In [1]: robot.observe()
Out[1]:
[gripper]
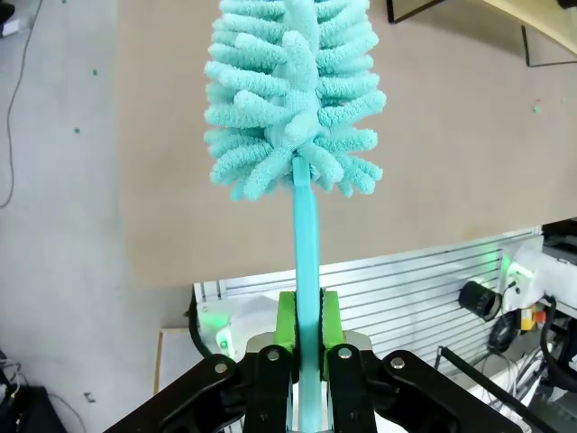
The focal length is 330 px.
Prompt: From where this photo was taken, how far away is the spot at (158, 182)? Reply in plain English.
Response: The distance from the camera to the spot at (158, 182) is 40.5 cm.

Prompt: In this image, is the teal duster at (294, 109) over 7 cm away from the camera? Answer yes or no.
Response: yes

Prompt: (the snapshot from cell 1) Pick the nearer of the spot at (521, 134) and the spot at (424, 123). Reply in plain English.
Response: Checking the spot at (521, 134) against the spot at (424, 123), the one with less depth is the spot at (424, 123).

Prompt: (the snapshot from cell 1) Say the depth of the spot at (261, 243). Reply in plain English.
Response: The z-distance from the camera to the spot at (261, 243) is 46.2 cm.

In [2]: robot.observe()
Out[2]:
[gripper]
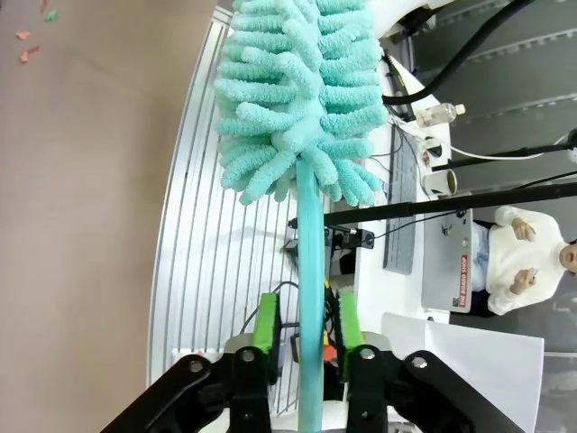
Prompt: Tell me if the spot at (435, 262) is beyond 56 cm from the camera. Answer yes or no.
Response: yes

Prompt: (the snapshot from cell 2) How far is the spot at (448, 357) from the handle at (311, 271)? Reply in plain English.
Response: Between the spot at (448, 357) and the handle at (311, 271), the distance is 58.5 cm.

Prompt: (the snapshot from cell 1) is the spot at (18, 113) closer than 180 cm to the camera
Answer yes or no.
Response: yes

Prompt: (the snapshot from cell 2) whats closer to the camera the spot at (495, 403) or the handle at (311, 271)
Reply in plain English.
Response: Depth-wise, of the spot at (495, 403) and the handle at (311, 271), the nearer is the handle at (311, 271).

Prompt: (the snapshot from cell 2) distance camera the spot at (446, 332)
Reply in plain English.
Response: The scene depth at the spot at (446, 332) is 54.4 cm.

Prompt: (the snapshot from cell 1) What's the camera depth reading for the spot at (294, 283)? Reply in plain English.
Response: The distance from the camera to the spot at (294, 283) is 63.6 cm.

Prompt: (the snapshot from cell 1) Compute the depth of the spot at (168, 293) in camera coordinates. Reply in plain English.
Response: The spot at (168, 293) appears at a camera distance of 129.0 cm.

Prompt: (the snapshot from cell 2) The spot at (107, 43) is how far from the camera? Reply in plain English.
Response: The distance between the lens and the spot at (107, 43) is 40.9 cm.

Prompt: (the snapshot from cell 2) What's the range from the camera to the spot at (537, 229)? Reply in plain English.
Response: Judging by eye, the spot at (537, 229) is 126.7 cm from the camera.

